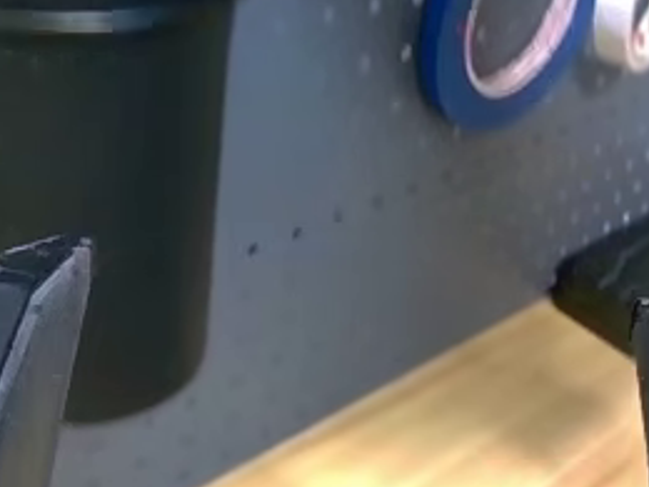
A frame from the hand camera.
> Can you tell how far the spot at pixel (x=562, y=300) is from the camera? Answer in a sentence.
From where the picture was taken, the spot at pixel (x=562, y=300) is about 24.1 in away.
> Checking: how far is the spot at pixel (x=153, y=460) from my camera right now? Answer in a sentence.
From the lens, the spot at pixel (x=153, y=460) is about 15.9 in away.
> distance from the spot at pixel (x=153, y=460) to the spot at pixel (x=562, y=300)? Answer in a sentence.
Measured in 3D, the distance from the spot at pixel (x=153, y=460) to the spot at pixel (x=562, y=300) is 12.0 in.
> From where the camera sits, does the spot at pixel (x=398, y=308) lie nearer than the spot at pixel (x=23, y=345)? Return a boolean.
False
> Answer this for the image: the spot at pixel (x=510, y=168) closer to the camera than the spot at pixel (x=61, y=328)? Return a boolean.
False
